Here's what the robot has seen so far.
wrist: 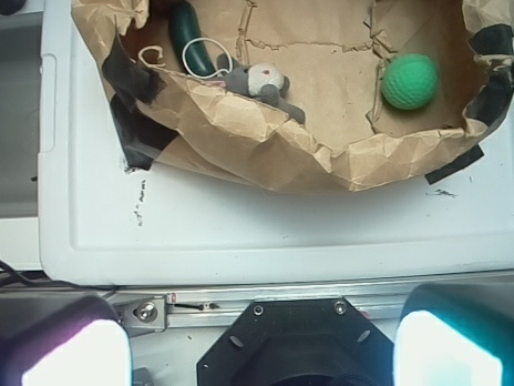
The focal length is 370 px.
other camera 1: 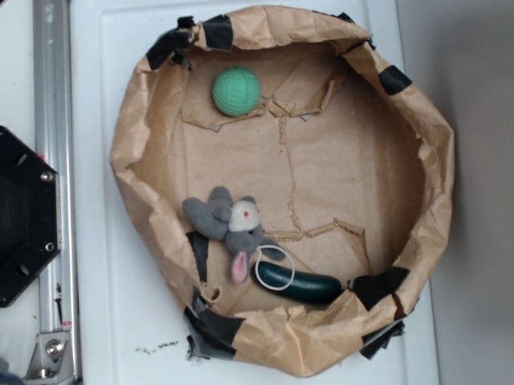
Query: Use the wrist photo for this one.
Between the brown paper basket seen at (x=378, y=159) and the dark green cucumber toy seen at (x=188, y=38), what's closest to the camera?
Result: The brown paper basket
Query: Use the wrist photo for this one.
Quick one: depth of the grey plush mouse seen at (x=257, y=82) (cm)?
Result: 25.2 cm
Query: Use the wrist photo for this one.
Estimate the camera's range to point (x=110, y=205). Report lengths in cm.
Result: 29.3 cm
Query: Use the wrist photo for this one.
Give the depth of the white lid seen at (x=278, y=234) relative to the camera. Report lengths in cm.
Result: 29.3 cm
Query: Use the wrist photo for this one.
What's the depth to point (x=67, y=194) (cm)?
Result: 29.3 cm
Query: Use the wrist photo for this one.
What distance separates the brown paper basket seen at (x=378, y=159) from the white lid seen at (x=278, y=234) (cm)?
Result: 12.3 cm
